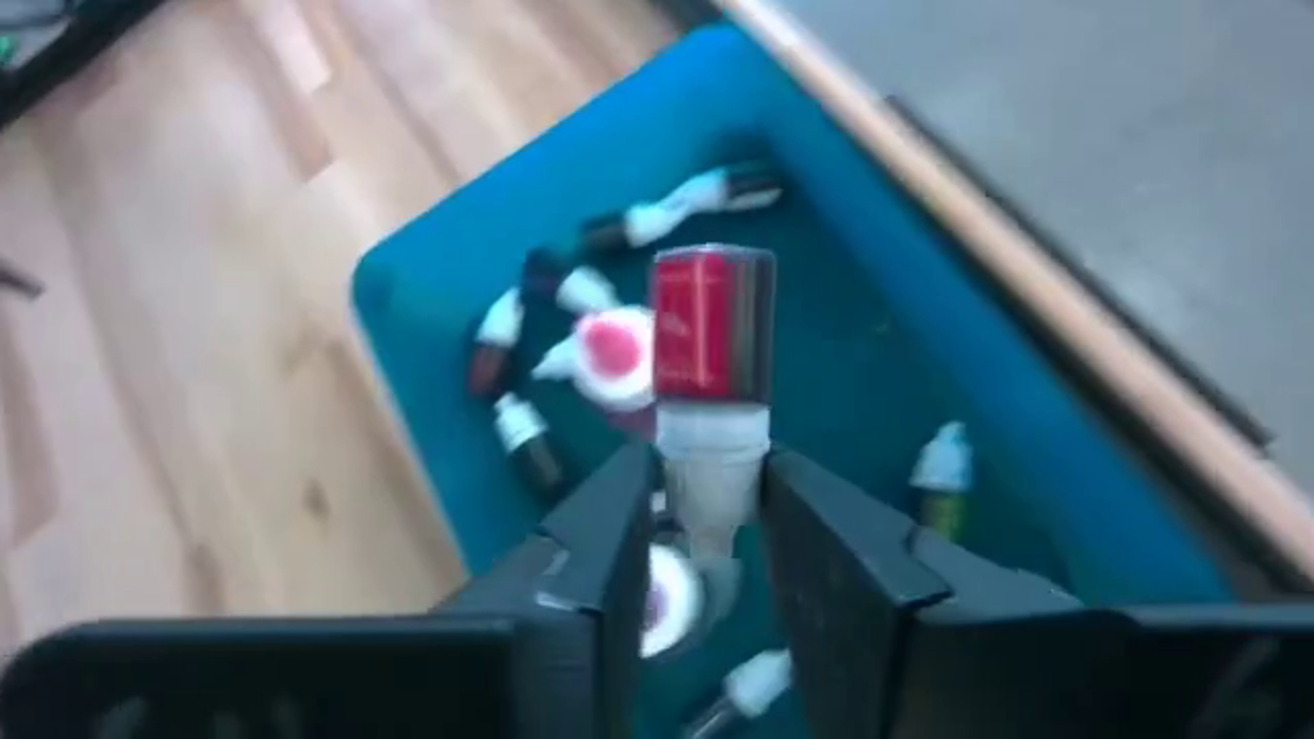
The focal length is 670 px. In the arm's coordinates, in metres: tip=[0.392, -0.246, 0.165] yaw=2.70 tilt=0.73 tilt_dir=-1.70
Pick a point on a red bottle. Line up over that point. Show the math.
Red bottle: pixel (711, 327)
Going straight down, the gripper lands at: (721, 481)
Gap right in the picture: about 0.004 m
Gap up in the picture: about 0.018 m
Picture right, in the arm's axes = (cos(yaw), sin(yaw)) = (cos(2.70), sin(2.70)) = (-0.904, 0.427)
Picture up, in the arm's axes = (-sin(yaw), cos(yaw)) = (-0.427, -0.904)
Move = gap right * picture right + gap up * picture up = 0.004 * (-0.904, 0.427) + 0.018 * (-0.427, -0.904) = (-0.011, -0.015) m
New position = tip + move = (0.392, -0.246) + (-0.011, -0.015) = (0.381, -0.261) m
Distance to move = sqrt((-0.011)^2 + (-0.015)^2) = 0.019 m
Lined up already (within 0.02 m)? 0.019 < 0.02, so yes
